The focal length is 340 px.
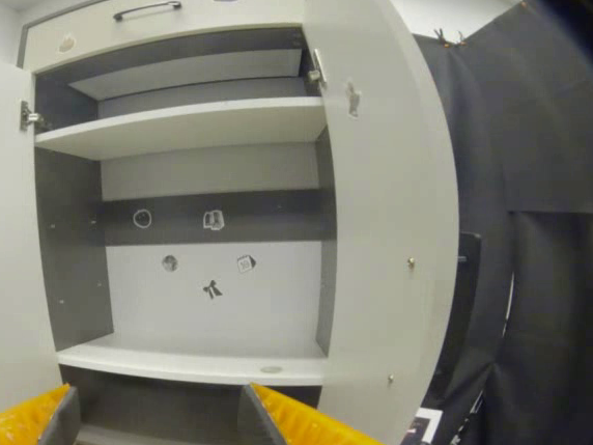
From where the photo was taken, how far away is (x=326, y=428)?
0.335 ft

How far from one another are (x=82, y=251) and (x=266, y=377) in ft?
1.565

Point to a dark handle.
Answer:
(145,9)

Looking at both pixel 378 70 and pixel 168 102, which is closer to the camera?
pixel 378 70

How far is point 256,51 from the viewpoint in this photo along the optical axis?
53.6cm

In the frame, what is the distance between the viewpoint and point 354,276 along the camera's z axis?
36.4 centimetres

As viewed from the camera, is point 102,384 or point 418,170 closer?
point 418,170

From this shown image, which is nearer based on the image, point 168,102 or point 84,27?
point 84,27

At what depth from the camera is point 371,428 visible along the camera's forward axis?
225 millimetres

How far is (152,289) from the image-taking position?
742mm

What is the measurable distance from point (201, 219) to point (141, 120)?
37.3cm

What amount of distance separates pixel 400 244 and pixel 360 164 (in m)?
0.119

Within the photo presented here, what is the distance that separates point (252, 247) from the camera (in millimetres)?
769

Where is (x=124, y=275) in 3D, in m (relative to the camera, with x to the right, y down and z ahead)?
(-0.417, 0.146, 0.729)

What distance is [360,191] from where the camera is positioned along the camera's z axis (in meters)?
0.332

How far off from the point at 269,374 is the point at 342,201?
31.7cm

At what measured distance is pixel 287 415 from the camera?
114mm

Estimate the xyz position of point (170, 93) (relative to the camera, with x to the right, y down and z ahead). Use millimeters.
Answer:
(-256, -342, 677)

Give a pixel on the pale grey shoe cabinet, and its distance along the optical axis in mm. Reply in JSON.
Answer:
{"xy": [206, 297], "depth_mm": 762}
